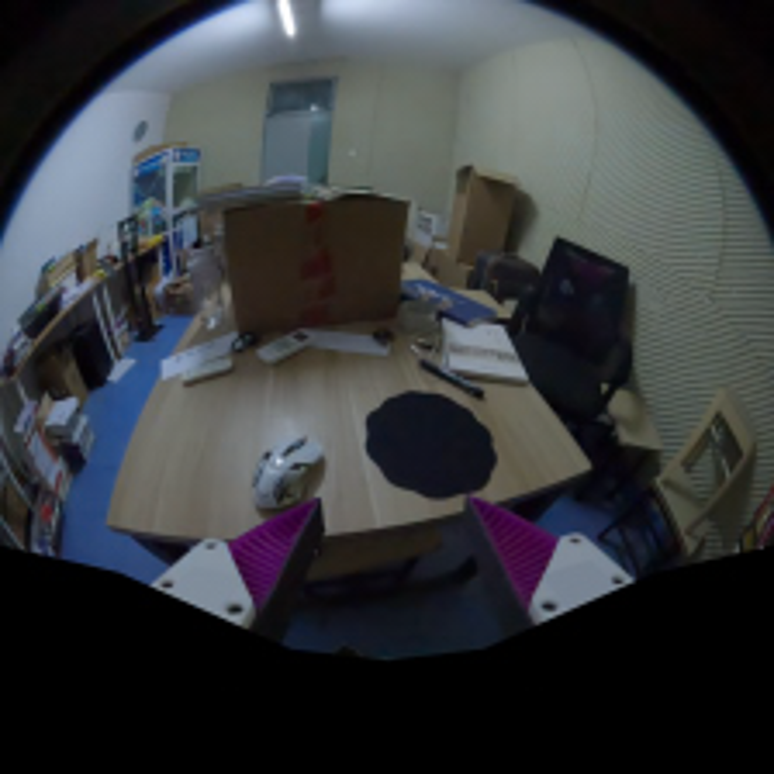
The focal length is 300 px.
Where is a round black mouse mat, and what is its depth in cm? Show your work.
Position in the image: (430, 440)
Endpoints: (367, 445), (492, 445)
Apparent span = 492 - 367 = 125 px
Physical span ≈ 19.6 cm
Distance from the camera = focal length * physical span / apparent span = 300 * 19.6 / 125 = 47.0 cm
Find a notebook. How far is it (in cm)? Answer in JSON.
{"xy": [478, 350], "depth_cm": 65.4}
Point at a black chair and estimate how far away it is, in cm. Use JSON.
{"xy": [575, 319], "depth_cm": 129.4}
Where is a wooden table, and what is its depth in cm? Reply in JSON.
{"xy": [209, 457], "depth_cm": 39.3}
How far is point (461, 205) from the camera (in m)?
2.018
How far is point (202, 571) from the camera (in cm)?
7.1
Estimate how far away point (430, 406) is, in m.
0.519
